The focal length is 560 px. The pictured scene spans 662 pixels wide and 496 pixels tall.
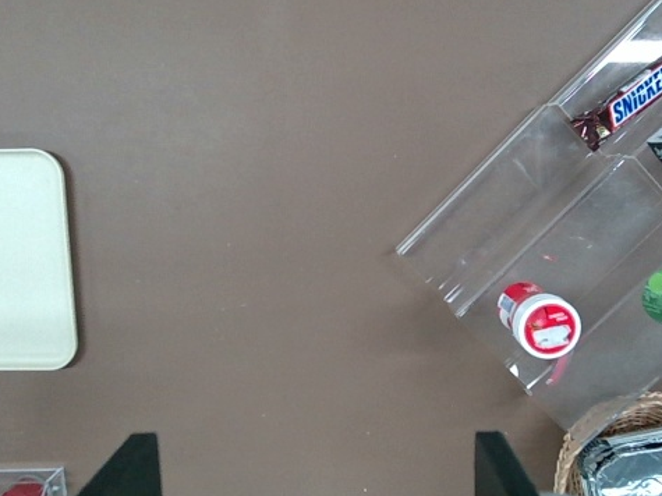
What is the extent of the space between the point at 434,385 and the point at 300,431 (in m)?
0.166

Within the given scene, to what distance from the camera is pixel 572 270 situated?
598 mm

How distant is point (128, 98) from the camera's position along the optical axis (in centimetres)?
61.6

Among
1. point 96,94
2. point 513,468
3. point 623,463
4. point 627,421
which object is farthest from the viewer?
point 96,94

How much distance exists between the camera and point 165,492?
0.674 meters

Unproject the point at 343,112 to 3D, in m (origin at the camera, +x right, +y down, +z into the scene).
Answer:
(0.014, -0.147, 0.599)

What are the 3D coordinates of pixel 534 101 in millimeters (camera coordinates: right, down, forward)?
(217, -157, 581)

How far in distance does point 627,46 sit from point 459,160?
205 mm

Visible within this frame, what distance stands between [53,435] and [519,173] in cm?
62.3

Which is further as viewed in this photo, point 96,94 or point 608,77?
point 96,94

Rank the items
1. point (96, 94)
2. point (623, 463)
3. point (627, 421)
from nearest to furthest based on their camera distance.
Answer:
point (623, 463) → point (627, 421) → point (96, 94)

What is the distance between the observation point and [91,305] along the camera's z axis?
65.3 cm

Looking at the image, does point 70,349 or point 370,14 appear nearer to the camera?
point 370,14

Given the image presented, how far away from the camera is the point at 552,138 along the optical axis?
0.581 meters

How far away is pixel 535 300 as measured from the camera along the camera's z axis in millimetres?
414

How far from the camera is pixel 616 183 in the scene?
1.910 ft

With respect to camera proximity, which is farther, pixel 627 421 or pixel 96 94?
pixel 96 94

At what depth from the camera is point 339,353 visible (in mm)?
636

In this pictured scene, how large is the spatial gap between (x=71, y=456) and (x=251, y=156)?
0.422 metres

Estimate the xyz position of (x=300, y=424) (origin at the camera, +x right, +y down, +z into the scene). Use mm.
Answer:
(-36, 207, 652)

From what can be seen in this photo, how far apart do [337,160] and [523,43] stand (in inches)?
9.07

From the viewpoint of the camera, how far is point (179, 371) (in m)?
0.657

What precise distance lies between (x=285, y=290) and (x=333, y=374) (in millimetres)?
113
